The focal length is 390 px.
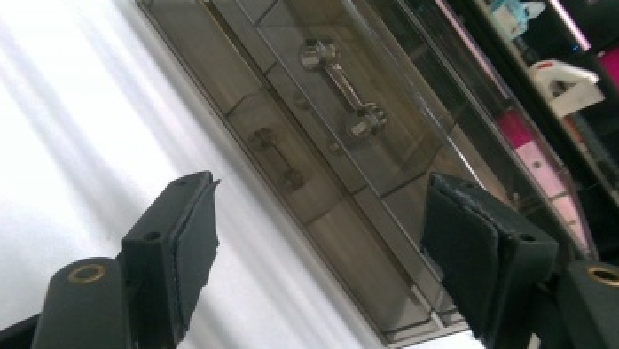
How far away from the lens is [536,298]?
71 mm

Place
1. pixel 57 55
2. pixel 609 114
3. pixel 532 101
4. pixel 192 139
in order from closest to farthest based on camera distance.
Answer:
pixel 57 55 < pixel 192 139 < pixel 532 101 < pixel 609 114

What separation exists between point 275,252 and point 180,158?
0.06 meters

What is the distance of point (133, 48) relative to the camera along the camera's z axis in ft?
0.62

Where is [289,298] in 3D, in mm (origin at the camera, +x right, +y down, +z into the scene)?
(-9, 59, 181)

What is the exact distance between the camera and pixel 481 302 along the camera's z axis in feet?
0.25

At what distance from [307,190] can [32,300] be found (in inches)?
4.82

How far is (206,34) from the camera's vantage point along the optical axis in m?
0.19

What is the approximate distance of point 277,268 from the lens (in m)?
0.18

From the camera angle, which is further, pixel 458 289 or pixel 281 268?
pixel 281 268

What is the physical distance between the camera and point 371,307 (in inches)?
7.99

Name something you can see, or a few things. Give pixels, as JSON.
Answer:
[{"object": "box", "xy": [330, 110]}]

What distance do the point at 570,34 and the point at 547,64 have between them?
1.101ft

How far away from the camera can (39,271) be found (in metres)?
0.11

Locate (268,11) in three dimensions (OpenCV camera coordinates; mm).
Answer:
(-13, -53, 127)

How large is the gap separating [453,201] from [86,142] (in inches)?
5.27

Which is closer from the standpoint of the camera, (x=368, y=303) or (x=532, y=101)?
(x=368, y=303)

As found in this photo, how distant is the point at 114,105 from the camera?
16.4 cm
